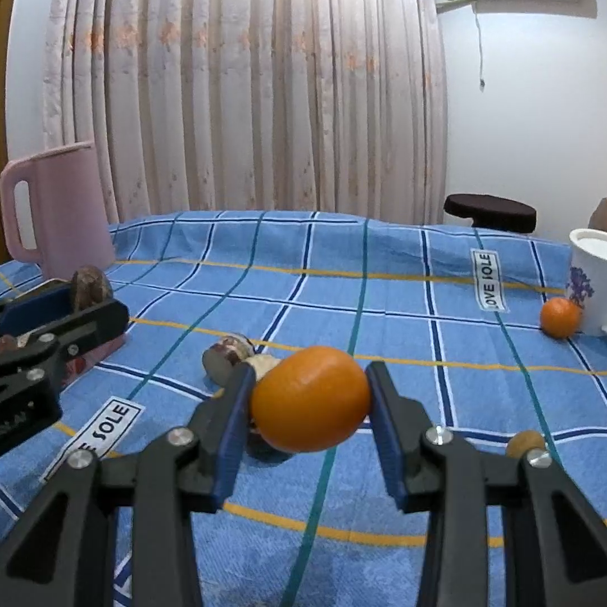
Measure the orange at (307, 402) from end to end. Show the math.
Physical size ≈ 3.8 cm
Opposite edges: (259, 431), (362, 371)
Apparent size = √((362 - 259)² + (431 - 371)²) = 119 px
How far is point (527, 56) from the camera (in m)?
1.642
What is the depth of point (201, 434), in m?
0.078
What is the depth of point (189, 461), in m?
0.070
